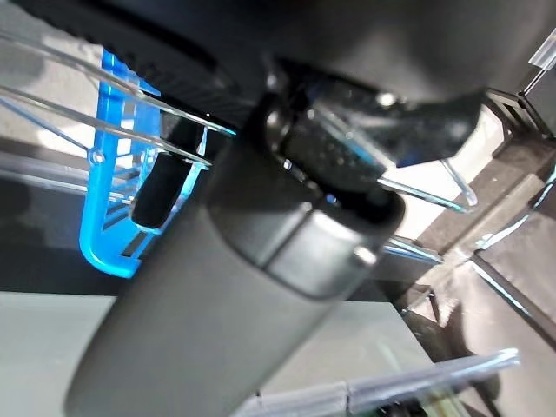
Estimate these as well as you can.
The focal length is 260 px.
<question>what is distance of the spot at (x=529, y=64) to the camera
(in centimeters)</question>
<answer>approx. 61.2cm</answer>
